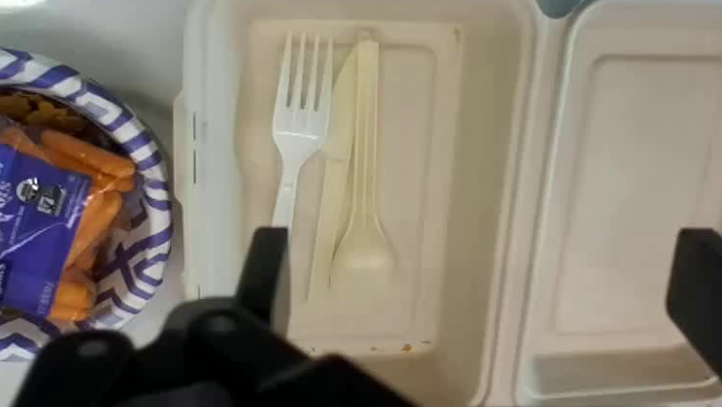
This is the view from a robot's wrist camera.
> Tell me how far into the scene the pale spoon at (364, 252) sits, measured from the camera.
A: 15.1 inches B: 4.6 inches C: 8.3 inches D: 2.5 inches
A
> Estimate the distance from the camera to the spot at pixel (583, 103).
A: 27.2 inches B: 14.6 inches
B
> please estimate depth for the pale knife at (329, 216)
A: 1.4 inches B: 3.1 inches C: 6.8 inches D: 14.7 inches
D
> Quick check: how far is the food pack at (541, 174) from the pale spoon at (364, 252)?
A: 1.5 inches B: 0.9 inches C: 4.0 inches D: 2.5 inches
C
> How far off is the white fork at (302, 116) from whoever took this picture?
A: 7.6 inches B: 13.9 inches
B
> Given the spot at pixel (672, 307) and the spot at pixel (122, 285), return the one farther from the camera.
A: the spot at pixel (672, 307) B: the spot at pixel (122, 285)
B
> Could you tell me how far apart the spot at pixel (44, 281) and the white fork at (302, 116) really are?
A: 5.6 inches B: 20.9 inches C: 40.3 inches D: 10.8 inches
A
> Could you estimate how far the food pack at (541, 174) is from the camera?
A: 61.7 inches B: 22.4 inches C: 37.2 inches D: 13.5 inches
D
